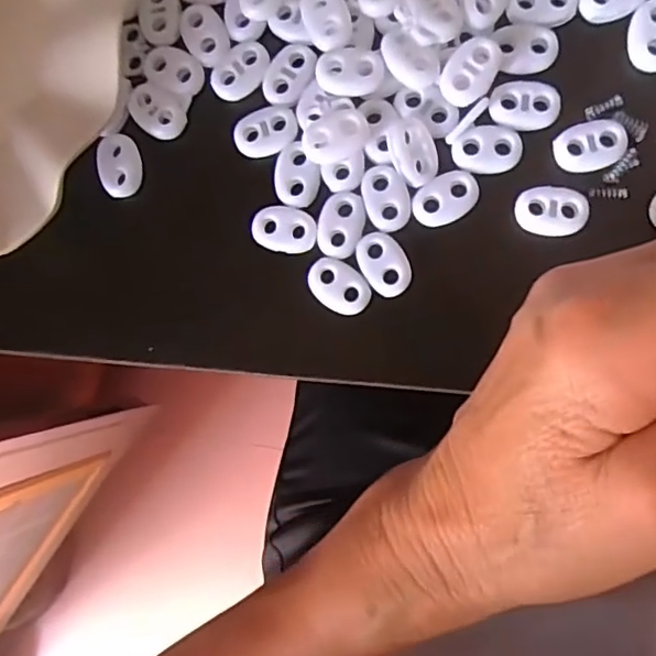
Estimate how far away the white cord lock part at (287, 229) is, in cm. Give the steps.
Opposite edges: (251, 229), (316, 229)
Physical span ≈ 2.2 cm
Span in pixels = 316 - 251 = 65 px
Focal length ≈ 640 px
Depth = focal length · physical span / span in pixels = 640 · 2.2 / 65 = 21.7 cm
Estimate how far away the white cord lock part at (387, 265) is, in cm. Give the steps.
Opposite edges: (364, 235), (403, 292)
Physical span ≈ 2.3 cm
Span in pixels = √((403 - 364)² + (292 - 235)²) = 69 px
Depth = focal length · physical span / span in pixels = 640 · 2.3 / 69 = 21.3 cm
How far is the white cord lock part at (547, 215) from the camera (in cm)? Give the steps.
Opposite edges: (513, 211), (589, 211)
Physical span ≈ 2.5 cm
Span in pixels = 589 - 513 = 76 px
Depth = focal length · physical span / span in pixels = 640 · 2.5 / 76 = 21.1 cm
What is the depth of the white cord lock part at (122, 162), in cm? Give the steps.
Opposite edges: (119, 133), (119, 198)
Physical span ≈ 2.4 cm
Span in pixels = 198 - 133 = 65 px
Depth = focal length · physical span / span in pixels = 640 · 2.4 / 65 = 23.6 cm
